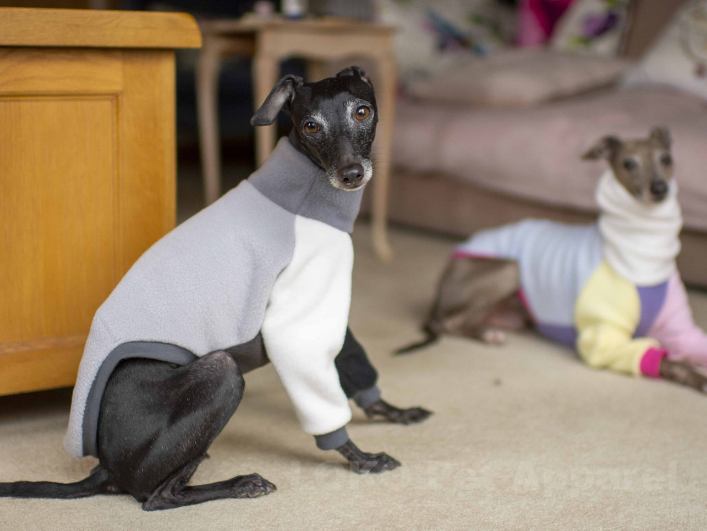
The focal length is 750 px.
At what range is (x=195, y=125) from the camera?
4728 millimetres

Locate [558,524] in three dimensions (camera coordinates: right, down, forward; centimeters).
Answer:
(35, 44, 128)

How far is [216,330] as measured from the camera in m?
1.30

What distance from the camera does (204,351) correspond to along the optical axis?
131 cm

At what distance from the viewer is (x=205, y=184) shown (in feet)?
12.1

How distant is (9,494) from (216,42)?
7.91 feet

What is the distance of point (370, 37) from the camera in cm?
299

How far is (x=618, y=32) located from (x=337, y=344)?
3084mm

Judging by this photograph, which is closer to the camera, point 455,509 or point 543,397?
point 455,509

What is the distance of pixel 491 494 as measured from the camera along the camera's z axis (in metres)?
1.38

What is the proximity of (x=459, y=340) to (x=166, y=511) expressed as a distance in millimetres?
1207

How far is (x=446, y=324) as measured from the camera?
7.60 feet

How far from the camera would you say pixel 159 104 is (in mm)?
1561

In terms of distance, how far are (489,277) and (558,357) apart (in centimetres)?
32

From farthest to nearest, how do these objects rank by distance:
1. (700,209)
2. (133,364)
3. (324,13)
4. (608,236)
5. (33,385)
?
(324,13) → (700,209) → (608,236) → (33,385) → (133,364)

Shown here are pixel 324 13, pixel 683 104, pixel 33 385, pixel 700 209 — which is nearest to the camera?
pixel 33 385

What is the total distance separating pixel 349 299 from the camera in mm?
1380

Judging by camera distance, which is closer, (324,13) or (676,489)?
(676,489)

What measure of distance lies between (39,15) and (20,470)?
0.86 meters

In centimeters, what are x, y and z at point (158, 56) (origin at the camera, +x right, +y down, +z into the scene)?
(-40, -43, 154)

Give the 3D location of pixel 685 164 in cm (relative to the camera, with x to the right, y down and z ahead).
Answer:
(114, -35, 254)

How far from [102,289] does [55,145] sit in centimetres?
32

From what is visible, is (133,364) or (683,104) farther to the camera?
(683,104)
